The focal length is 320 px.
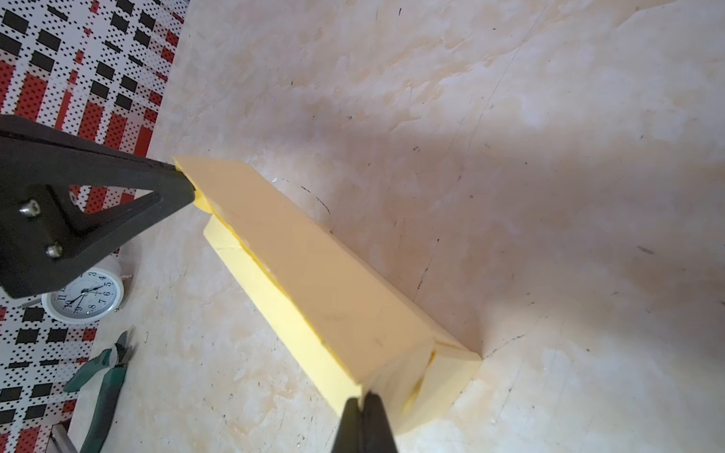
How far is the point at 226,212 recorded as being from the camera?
14.5 centimetres

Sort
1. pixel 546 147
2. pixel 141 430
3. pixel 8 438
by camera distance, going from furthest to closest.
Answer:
1. pixel 8 438
2. pixel 141 430
3. pixel 546 147

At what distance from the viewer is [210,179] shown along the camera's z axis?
6.77 inches

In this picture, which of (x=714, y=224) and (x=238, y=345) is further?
(x=238, y=345)

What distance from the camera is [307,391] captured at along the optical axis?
25.2cm

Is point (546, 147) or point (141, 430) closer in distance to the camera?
point (546, 147)

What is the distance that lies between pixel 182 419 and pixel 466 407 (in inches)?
11.84

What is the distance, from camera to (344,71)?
1.010 ft

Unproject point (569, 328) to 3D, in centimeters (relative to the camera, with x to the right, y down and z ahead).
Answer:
(11.1, 5.2, 17.1)

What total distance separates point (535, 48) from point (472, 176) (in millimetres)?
88

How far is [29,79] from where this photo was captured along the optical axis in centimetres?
44.9

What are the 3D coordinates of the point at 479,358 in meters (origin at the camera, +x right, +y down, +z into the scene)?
(0.069, 0.073, 0.188)

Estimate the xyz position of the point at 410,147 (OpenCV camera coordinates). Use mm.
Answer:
(37, -57, 250)

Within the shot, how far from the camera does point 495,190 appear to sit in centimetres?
20.9

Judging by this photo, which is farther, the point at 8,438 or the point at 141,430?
the point at 8,438

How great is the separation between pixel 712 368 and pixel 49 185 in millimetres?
312

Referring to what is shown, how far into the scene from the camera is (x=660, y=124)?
0.17 meters

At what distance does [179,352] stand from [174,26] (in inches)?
21.90

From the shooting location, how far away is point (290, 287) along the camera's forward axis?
0.11 m

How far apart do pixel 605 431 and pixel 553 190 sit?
0.392ft

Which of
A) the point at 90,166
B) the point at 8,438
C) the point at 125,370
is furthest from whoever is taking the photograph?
the point at 8,438

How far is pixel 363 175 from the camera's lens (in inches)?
10.58

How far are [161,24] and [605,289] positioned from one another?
73.8cm
